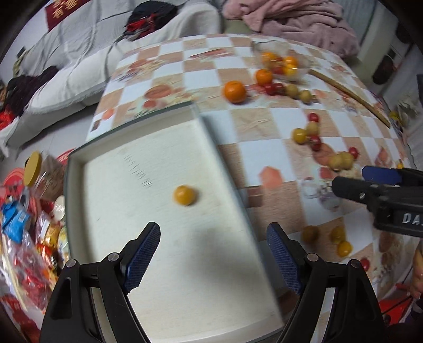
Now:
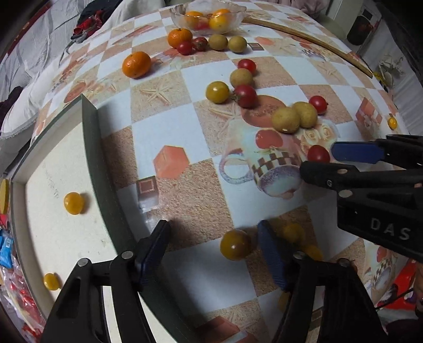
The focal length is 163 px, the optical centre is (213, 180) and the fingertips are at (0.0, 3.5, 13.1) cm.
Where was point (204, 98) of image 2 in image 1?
[289, 137]
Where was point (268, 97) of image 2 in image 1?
[325, 144]
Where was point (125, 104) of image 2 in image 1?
[227, 123]
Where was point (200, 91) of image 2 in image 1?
[285, 131]
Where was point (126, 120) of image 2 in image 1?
[231, 137]
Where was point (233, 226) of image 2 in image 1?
[306, 224]
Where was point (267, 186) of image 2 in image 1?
[324, 202]
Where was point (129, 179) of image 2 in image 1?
[239, 185]
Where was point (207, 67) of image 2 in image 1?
[288, 112]
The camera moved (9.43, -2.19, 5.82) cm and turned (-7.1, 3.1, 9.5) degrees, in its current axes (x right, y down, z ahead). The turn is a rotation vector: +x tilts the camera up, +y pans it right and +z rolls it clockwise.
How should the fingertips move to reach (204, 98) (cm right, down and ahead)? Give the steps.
Match in image 1: (289, 137)
Lens distortion: too large to triangulate
Depth by eye: about 15.2 cm
Right of the camera: about -0.9 cm
Down from the camera: about -8.4 cm
Offset = (right, down, depth) - fingertips = (-0.9, -8.4, 15.2) - (0.0, 3.5, 13.1) = (-0.9, -11.9, 2.1) cm
Between the fingers? no
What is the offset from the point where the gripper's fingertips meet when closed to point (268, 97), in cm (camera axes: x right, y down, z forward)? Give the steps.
Match in image 1: (325, 144)
Lens distortion: too large to triangulate
Depth by eye: about 15.2 cm
Right of the camera: about 5.9 cm
Down from the camera: about -8.9 cm
Offset = (right, down, depth) - fingertips = (5.9, -8.9, 15.2) - (0.0, 3.5, 13.1) = (5.9, -12.4, 2.1) cm
Between the fingers? no
